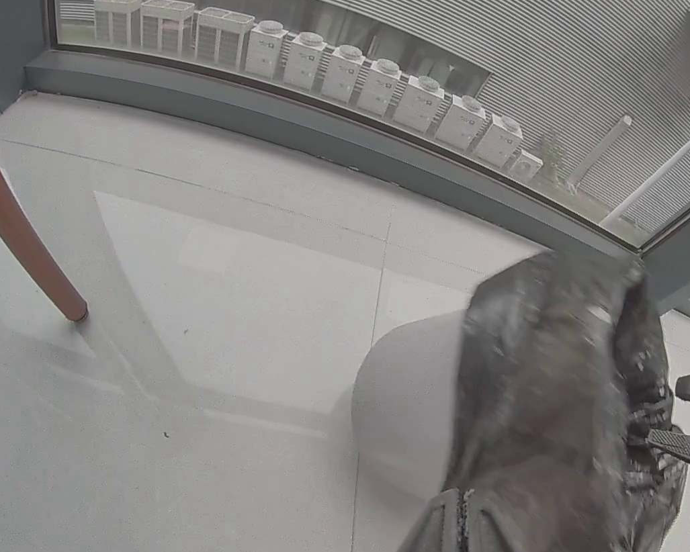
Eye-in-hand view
> The surface at (551, 80) is it farther from camera than the surface at (197, 516)?
A: No
B: Yes
B
> Distance, the surface at (680, 176) to the surface at (551, 80)?
A: 8 in
B: 15 in
B
> What's the straight distance from the surface at (376, 166) over to the surface at (197, 516)?
A: 12 in
B: 23 in
B
